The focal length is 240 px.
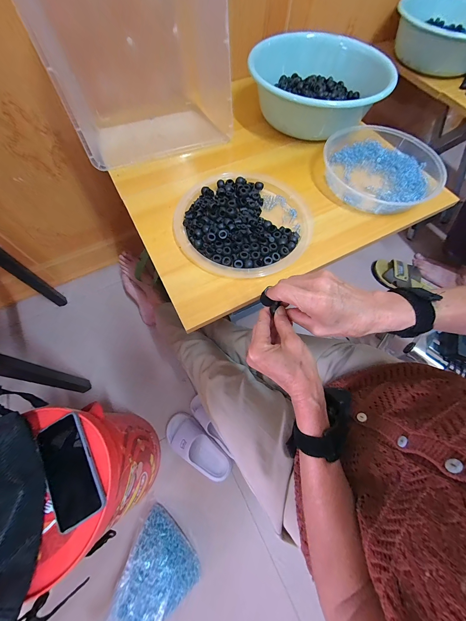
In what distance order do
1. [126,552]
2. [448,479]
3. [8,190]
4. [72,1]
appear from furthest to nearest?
[126,552] → [8,190] → [72,1] → [448,479]

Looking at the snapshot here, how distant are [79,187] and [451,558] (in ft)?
3.068

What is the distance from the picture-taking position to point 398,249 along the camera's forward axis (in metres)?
1.103

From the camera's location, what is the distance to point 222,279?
38.6 centimetres

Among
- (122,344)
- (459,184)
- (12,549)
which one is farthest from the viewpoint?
(459,184)

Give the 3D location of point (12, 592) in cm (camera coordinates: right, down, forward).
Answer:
(-30.3, 38.8, 33.0)

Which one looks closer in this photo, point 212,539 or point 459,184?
point 212,539

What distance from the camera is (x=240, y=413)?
0.432 metres

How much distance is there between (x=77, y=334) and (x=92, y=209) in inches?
17.43

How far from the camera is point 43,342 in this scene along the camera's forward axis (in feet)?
2.674

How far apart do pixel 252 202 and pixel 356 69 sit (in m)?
0.450

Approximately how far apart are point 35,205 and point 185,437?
0.772 metres

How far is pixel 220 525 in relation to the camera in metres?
0.667

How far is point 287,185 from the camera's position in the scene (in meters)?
0.471

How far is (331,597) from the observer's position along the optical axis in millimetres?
223

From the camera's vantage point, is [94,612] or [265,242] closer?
[265,242]

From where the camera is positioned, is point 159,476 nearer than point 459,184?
Yes

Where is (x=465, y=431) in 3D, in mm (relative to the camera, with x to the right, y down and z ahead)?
(195, 102, 201)

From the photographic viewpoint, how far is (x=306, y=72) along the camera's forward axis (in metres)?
0.581

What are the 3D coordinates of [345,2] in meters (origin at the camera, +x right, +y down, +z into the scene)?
(0.343, -0.944, 0.734)

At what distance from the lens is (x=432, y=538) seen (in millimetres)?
166

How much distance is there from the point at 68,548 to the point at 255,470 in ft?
1.037

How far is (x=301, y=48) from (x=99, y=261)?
0.885 metres
